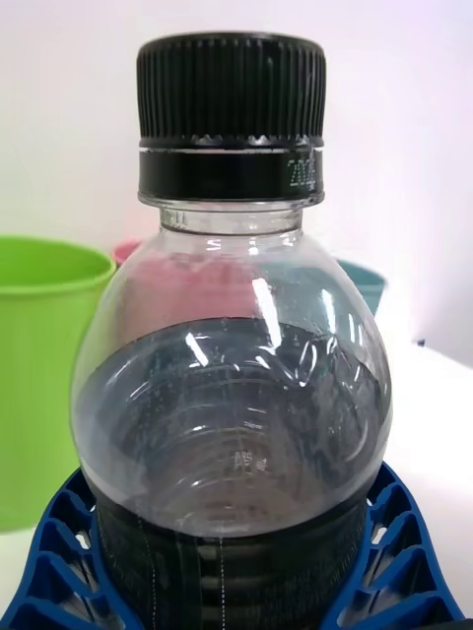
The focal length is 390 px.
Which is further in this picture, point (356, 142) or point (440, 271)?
point (440, 271)

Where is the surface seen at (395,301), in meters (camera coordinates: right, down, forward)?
(0.321, -0.031, 0.773)

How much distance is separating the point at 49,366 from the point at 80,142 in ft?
0.743

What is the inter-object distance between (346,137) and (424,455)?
0.447 metres

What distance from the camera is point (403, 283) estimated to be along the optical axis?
2.494 feet

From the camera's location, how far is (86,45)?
1.137 ft

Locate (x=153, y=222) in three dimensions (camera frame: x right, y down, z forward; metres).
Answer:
(-0.095, -0.109, 0.448)

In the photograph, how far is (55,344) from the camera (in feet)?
0.930

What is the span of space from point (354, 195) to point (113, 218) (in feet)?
1.188

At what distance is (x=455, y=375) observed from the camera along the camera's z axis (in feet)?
2.582

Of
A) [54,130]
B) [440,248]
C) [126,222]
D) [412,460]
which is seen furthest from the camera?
[440,248]

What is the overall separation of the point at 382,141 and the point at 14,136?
483mm

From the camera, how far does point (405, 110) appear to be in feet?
1.846

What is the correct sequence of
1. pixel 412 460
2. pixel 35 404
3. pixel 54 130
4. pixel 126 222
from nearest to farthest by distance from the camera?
pixel 35 404 → pixel 54 130 → pixel 126 222 → pixel 412 460

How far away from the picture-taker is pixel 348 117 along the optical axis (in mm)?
518

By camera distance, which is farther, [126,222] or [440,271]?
[440,271]

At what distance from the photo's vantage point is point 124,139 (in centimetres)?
39.4

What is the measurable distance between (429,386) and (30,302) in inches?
27.28

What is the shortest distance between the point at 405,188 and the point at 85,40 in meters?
0.511

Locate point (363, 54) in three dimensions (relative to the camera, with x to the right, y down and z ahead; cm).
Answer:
(16.3, -33.5, 48.9)

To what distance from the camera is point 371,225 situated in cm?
63.7

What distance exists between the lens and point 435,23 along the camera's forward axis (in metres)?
0.516

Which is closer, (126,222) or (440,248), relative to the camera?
(126,222)
